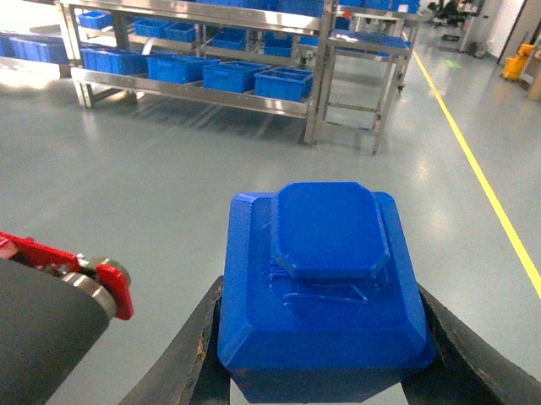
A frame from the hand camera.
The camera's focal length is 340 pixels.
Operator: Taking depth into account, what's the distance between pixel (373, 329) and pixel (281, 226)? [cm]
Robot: about 2.7 centimetres
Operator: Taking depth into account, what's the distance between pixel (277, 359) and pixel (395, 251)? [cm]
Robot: about 3.5 centimetres
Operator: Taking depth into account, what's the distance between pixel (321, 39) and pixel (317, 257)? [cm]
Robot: about 242.2 centimetres
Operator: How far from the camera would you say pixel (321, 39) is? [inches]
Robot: about 86.4 inches
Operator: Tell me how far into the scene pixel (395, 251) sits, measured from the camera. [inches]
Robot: about 3.1 inches
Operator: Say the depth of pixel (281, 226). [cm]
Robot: about 7.0 centimetres
